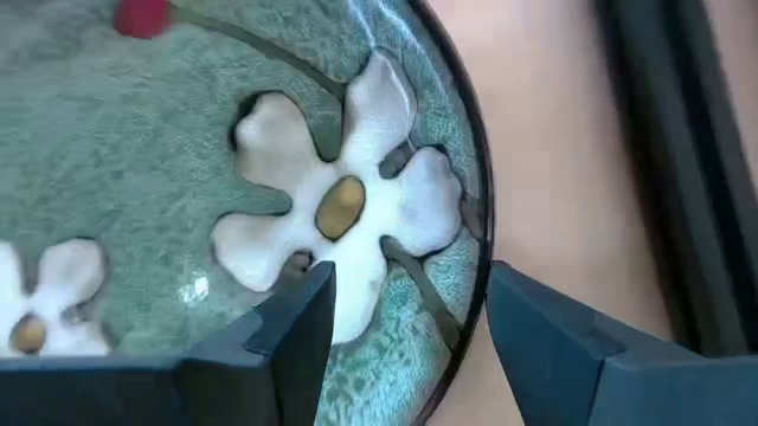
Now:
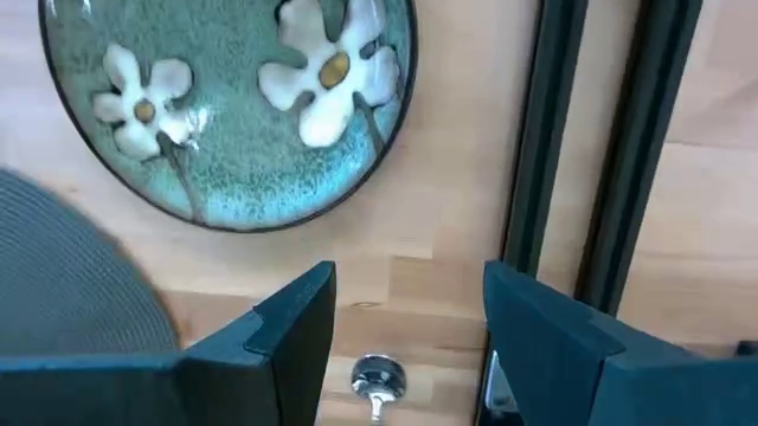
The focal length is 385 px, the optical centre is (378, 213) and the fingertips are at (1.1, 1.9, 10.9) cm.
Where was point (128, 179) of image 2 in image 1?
out of view
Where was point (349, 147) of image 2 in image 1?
[392, 338]
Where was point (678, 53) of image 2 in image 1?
out of view
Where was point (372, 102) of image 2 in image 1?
[418, 248]
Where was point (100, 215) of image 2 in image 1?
out of view
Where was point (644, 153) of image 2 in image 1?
out of view
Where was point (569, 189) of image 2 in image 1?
out of view
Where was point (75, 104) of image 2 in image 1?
out of view
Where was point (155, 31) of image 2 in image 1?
[43, 203]
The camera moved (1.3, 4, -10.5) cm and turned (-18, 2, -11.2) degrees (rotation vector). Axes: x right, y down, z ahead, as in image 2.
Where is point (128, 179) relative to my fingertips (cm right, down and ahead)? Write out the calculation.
Match in image 1: out of view, so can't triangulate
Estimated depth ≈ 24.5 cm
Right of the camera ≈ -16.1 cm
Down from the camera ≈ -2.2 cm
From the fingertips = (right, down, depth) - fingertips = (-16.1, -2.2, 24.5) - (1.1, 1.9, 10.9) = (-17.2, -4.1, 13.6) cm
Is that point where the fingertips would close? no
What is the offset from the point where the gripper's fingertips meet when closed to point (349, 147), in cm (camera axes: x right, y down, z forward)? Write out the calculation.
Match in image 1: (392, 338)
Lens distortion: small
Without the rotation = (392, 338) rotated by (18, -2, 11.2) degrees = (366, 213)
Disparity in y = 213 - 147 = 66 px
Pixels from centre = 213 - 213 = 0 px
Depth = (focal length · move down - pixels from centre · move ahead) / disparity = (385 · 4 - 0 · (-10.5)) / 66 = (1540 - 0) / 66 = 1540 / 66 = 23.3 cm
Right of the camera = (x - centre x) · depth / focal length = (349 - 378) · 23.3 / 385 = -1.8 cm
Down from the camera = (y - centre y) · depth / focal length = (147 - 213) · 23.3 / 385 = -4.0 cm
From the fingertips = (right, down, depth) - fingertips = (-1.8, -4.0, 23.3) - (1.1, 1.9, 10.9) = (-2.9, -5.9, 12.4) cm
Is that point where the fingertips would close? no
